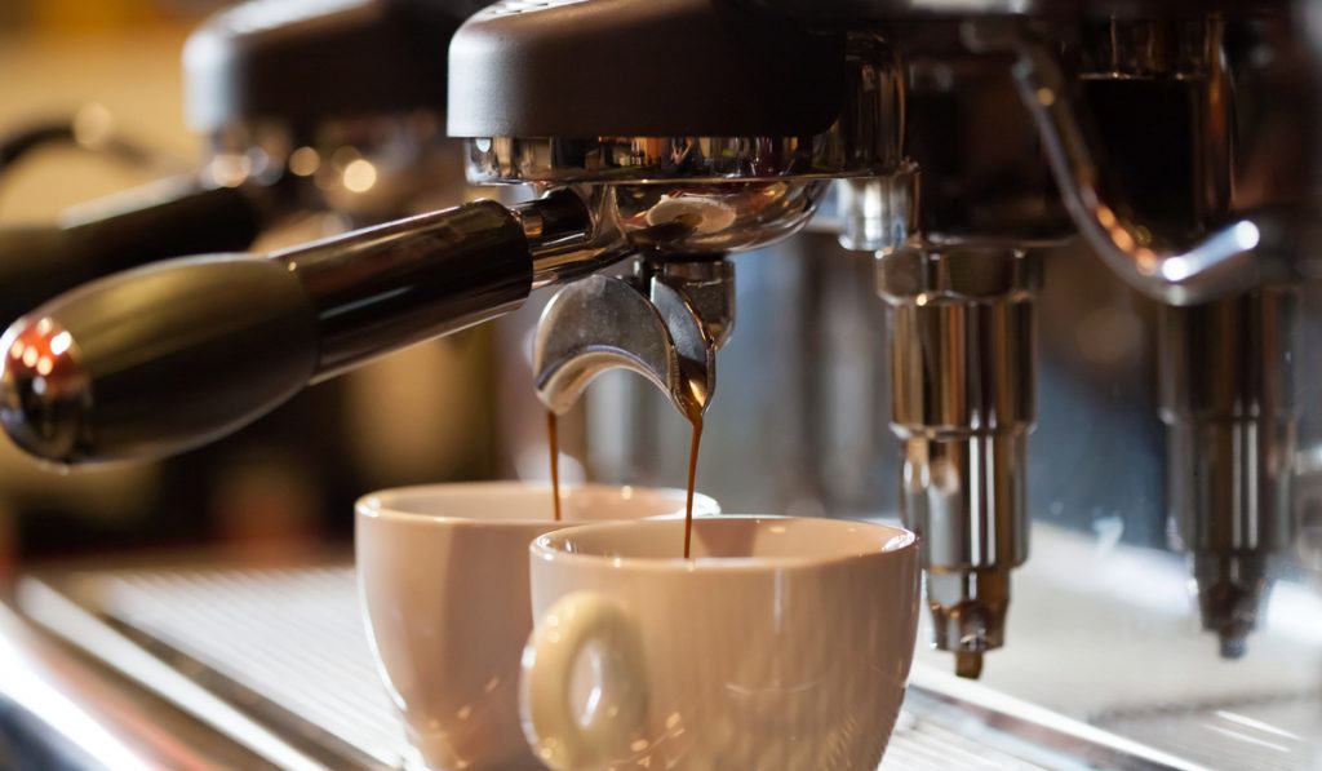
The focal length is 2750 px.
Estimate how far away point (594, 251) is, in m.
0.569
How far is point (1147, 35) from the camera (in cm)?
58.4
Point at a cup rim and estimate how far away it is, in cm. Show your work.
Pixel: (718, 563)
Edges: (531, 550), (917, 543)
Size in pixels = sqrt((917 - 531)^2 + (550 - 543)^2) = 386 px
True size ≈ 7.7 cm
Depth = focal length * true size / size in pixels = 2750 * 7.7 / 386 = 54.9 cm
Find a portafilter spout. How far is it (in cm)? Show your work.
Pixel: (639, 332)
Edges: (533, 359), (731, 311)
Size in pixels = sqrt((731 - 533)^2 + (359 - 311)^2) = 204 px
True size ≈ 4.4 cm
Depth = focal length * true size / size in pixels = 2750 * 4.4 / 204 = 59.3 cm
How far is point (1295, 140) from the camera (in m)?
0.598
